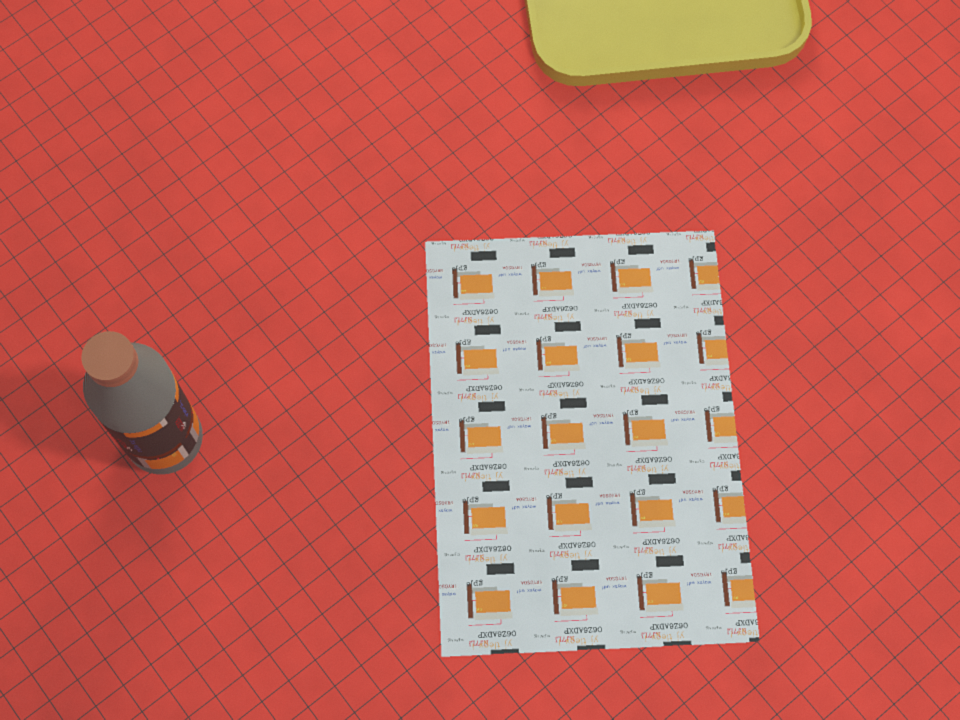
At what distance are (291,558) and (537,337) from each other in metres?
0.230

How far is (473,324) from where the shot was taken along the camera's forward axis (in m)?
1.020

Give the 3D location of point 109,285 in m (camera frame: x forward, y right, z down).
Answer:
(1.026, -0.264, -0.053)

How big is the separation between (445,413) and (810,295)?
276 millimetres

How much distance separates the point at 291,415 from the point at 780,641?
0.364 meters

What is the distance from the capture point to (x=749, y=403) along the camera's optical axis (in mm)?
1004

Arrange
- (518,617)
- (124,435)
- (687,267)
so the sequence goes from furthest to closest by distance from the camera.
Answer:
(687,267) > (518,617) > (124,435)

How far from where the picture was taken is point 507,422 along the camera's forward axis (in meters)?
0.997

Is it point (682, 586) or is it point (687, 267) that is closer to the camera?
point (682, 586)

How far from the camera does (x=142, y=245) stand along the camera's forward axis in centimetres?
103.7

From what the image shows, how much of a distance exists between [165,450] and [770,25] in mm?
556

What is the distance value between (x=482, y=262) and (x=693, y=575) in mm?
267

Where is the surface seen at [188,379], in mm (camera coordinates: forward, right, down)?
(1004, -204, 14)

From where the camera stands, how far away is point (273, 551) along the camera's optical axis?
0.965 meters

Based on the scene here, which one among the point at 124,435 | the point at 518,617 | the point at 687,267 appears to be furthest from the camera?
the point at 687,267

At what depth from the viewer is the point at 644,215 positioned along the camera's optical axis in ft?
3.447

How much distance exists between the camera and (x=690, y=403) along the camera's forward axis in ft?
3.292

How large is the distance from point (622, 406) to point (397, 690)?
9.73 inches

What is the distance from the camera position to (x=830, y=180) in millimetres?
1062

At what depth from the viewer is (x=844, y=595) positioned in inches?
37.83

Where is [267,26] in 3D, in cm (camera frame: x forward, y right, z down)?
(109.8, -16.2, -25.5)

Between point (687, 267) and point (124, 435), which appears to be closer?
point (124, 435)
